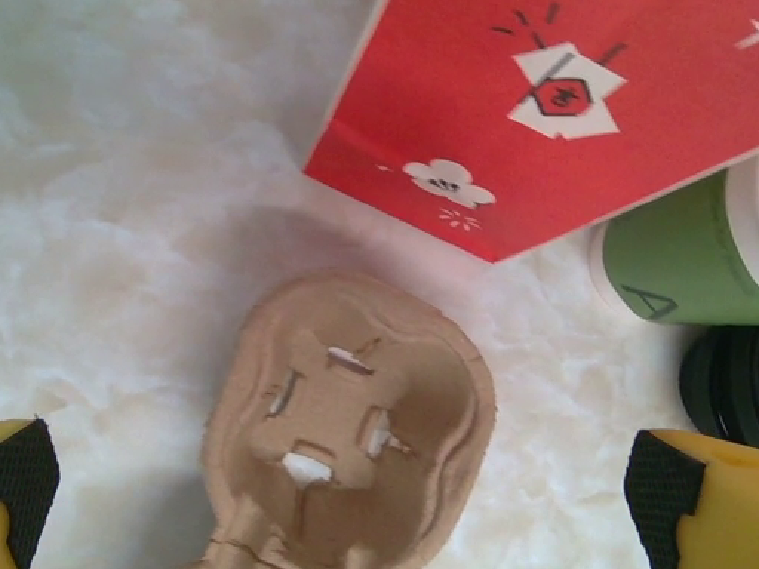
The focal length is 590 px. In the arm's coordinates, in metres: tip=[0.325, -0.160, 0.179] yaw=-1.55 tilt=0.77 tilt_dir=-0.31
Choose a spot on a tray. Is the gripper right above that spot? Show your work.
Tray: at (347, 431)
Where the gripper would land: (237, 422)
Gap right in the image ≈ 0.054 m
Gap up in the image ≈ -0.005 m
Image right, in the arm's axes = (cos(yaw), sin(yaw)) = (cos(-1.55), sin(-1.55)) = (0.021, -1.000)
Image up, in the arm's axes = (-sin(yaw), cos(yaw)) = (1.000, 0.021)
Move = gap right · image right + gap up · image up = 0.054 · (0.021, -1.000) + (-0.005) · (1.000, 0.021) = (-0.004, -0.054) m
Target = tip + move = (0.325, -0.160) + (-0.004, -0.054) = (0.321, -0.214) m
Length of the move = √((-0.004)² + (-0.054)²) = 0.054 m
Lined up (within 0.02 m)? 0.054 ≥ 0.02, so no
